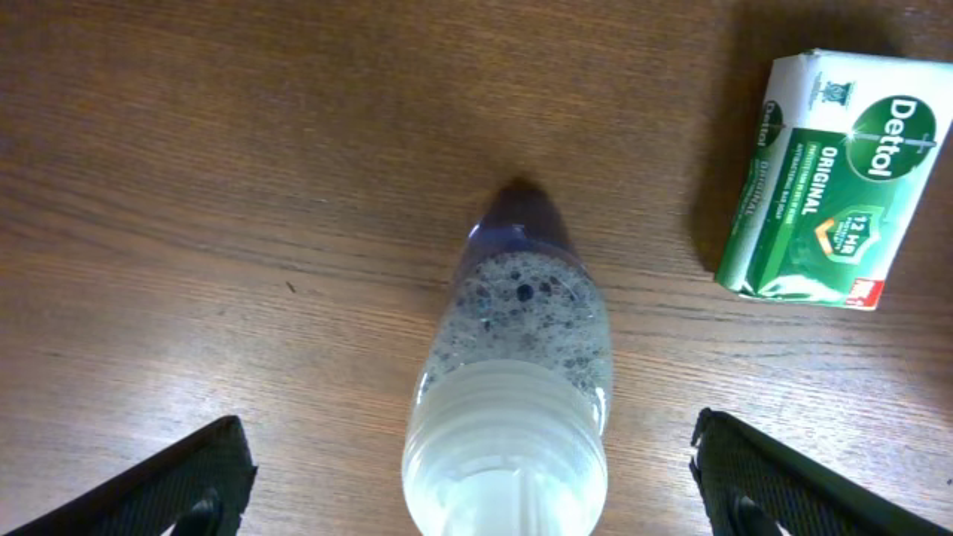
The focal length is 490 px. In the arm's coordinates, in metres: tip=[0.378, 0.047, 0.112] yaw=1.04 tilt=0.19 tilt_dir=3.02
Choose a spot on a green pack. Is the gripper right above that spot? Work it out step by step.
Green pack: at (858, 109)
Spot straight below the gripper: (473, 440)
Error right in the image ≈ 0.119 m
Error up in the image ≈ 0.066 m
Image right, in the arm's axes = (cos(yaw), sin(yaw)) = (cos(1.04), sin(1.04)) = (0.506, 0.862)
Image up, in the arm's axes = (-sin(yaw), cos(yaw)) = (-0.862, 0.506)
Move = error right · image right + error up · image up = 0.119 · (0.506, 0.862) + 0.066 · (-0.862, 0.506) = (0.003, 0.136) m
New position = tip + move = (0.378, 0.047) + (0.003, 0.136) = (0.381, 0.183) m
Distance to move = √(0.003² + 0.136²) = 0.136 m
Lined up (within 0.02 m)? 0.136 ≥ 0.02, so no
